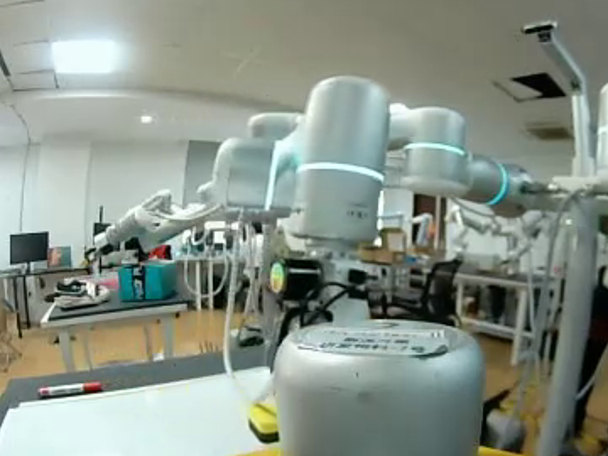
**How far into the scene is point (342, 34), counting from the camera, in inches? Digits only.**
100.7

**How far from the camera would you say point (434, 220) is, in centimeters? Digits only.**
540.7

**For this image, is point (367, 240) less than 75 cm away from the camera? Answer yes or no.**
Yes

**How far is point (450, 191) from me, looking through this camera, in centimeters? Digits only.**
69.5

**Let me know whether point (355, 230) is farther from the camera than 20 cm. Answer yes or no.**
Yes

